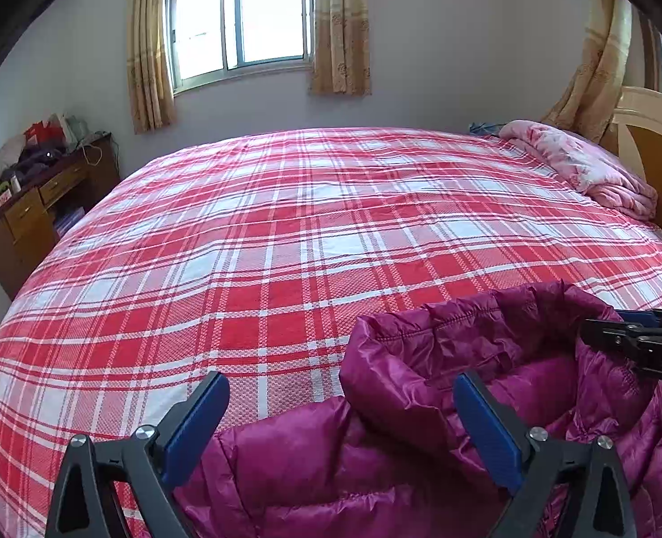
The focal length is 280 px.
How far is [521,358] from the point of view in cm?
16.2

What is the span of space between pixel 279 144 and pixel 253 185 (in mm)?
343

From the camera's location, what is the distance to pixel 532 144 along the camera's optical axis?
0.692m

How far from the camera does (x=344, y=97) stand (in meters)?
1.521

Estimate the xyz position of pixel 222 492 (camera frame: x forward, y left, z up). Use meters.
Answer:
(0.092, 0.053, -0.105)

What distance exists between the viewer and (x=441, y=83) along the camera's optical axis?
56.35 inches

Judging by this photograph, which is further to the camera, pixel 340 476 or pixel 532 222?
pixel 532 222

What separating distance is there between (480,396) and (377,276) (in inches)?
7.24

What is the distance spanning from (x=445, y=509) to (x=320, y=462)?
6.9cm

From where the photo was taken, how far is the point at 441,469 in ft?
0.340

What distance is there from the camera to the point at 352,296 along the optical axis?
9.48 inches

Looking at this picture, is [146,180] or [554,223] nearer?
[554,223]

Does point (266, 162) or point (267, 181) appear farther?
point (266, 162)

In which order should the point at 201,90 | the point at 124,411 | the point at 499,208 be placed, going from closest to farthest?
the point at 124,411, the point at 499,208, the point at 201,90

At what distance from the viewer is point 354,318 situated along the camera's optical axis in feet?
0.723

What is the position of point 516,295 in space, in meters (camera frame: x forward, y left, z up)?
(0.175, -0.140, -0.017)

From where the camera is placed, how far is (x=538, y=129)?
65.3cm

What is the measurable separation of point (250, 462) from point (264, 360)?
0.090 metres

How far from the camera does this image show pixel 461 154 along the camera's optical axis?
647mm

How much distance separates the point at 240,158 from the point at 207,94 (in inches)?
51.77

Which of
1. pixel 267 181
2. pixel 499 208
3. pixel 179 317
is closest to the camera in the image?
pixel 179 317

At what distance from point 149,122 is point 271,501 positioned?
6.784 feet

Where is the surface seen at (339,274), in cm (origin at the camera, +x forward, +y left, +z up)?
(26.5, -0.8, -0.5)
